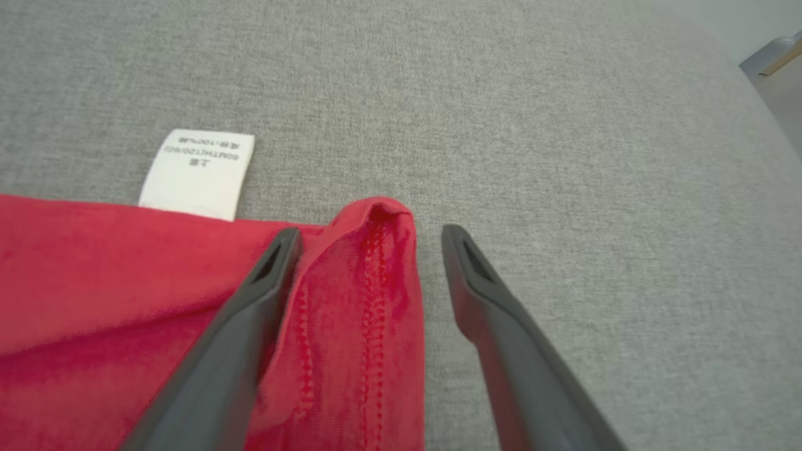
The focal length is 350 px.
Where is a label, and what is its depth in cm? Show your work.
Pixel: (195, 178)
Edges: (153, 163), (243, 178)
Size in pixels = √((243 − 153)² + (178 − 163)²) = 91 px
True size ≈ 2.7 cm
Depth = focal length × true size / size in pixels = 350 × 2.7 / 91 = 10.4 cm
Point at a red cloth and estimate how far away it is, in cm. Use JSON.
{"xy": [65, 293], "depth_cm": 8.7}
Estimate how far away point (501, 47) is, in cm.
16.8
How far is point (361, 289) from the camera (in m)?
0.104
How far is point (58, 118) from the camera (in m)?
0.109
